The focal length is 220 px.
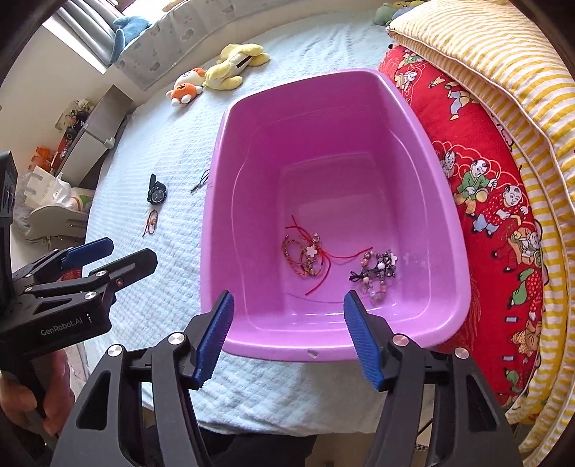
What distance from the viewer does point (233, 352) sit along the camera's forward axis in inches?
7.30

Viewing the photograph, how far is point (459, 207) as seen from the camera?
0.603 ft

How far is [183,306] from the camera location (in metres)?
0.442

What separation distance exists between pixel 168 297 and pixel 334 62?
0.818 metres

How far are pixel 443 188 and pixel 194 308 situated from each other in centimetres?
47.7

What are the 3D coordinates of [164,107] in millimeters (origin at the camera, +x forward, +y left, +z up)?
(767, 587, 651)

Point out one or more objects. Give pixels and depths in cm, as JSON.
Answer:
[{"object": "pink tub", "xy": [215, 201], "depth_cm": 24.5}]

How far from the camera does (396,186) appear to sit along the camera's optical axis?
0.304m

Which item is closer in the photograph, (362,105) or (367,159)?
(362,105)

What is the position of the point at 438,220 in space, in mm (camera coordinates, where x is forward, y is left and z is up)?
(175, -143, 24)

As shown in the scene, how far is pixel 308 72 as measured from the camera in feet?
1.708

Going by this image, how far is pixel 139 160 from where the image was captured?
692 mm

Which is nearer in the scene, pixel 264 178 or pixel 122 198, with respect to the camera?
pixel 264 178

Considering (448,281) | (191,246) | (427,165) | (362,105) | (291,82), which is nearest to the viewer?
(448,281)

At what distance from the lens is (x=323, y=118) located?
326 mm

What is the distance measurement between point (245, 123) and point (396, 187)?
0.848 feet

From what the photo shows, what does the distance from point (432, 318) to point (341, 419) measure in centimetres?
25.8

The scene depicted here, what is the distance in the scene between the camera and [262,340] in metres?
0.194
